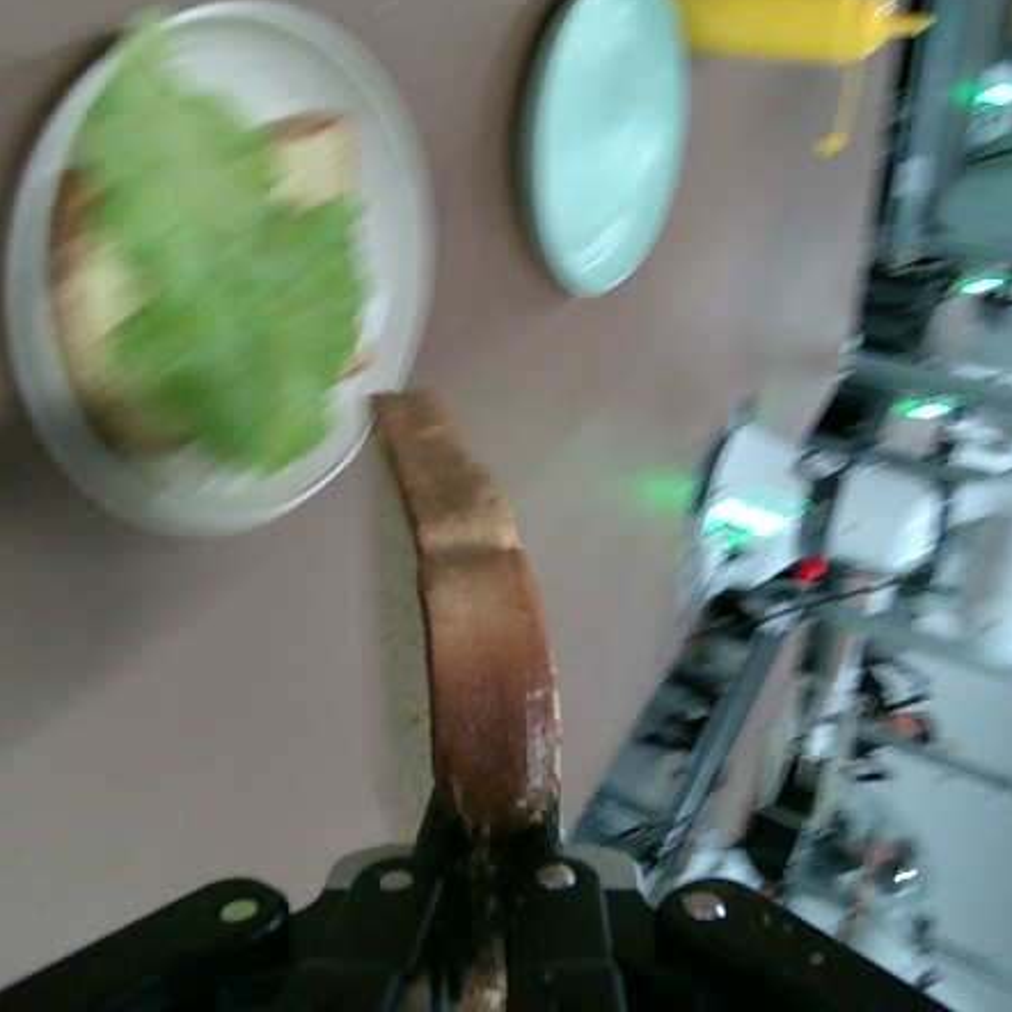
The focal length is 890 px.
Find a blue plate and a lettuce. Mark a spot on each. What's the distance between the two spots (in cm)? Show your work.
Blue plate: pixel (603, 124), depth ≈ 60.5 cm
Lettuce: pixel (236, 346), depth ≈ 32.9 cm
Offset in the image plane ≈ 24.4 cm
Depth offset = 60.5 − 32.9 = 27.6 cm
Total distance = √(offset in the image plane² + depth offset²) = √(24.4² + 27.6²) = 36.8 cm
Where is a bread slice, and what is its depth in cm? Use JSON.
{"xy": [95, 291], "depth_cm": 29.1}
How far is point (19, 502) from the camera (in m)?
0.313
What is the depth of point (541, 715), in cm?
12.6
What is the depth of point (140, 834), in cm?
40.4
